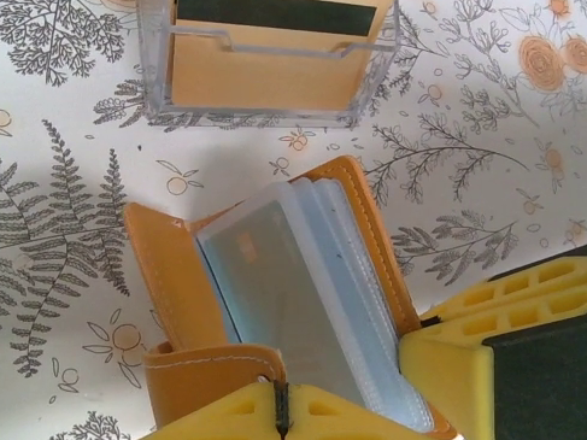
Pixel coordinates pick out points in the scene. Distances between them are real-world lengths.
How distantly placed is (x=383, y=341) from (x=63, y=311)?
12.0 cm

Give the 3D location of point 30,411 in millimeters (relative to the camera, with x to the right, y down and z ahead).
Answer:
(-96, 70, 164)

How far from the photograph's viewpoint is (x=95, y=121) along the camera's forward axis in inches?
7.69

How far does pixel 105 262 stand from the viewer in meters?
0.18

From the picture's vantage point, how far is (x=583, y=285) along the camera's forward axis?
0.13 m

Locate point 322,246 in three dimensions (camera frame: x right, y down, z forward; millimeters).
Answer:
(9, 9, 151)

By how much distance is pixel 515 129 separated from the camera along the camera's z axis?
29.4 centimetres

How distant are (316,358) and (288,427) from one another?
0.08 meters

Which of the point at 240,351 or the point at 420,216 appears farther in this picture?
the point at 420,216

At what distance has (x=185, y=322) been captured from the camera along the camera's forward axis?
0.460 ft

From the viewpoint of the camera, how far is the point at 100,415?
0.566 ft

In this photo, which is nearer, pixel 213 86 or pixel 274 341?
pixel 274 341

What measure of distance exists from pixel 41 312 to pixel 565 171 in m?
0.31

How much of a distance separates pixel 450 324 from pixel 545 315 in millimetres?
28

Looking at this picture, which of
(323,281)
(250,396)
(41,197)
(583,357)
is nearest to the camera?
(250,396)

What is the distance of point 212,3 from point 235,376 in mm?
142

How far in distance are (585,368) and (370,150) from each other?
0.510ft

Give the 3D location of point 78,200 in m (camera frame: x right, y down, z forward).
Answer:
(-0.087, -0.008, 0.186)

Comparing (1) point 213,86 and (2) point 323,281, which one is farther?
(1) point 213,86

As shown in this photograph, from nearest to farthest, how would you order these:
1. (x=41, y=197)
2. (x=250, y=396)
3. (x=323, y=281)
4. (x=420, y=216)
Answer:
(x=250, y=396) < (x=323, y=281) < (x=41, y=197) < (x=420, y=216)

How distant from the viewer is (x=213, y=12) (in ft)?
0.60

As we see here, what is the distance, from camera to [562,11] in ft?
1.11

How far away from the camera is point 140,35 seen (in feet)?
0.69
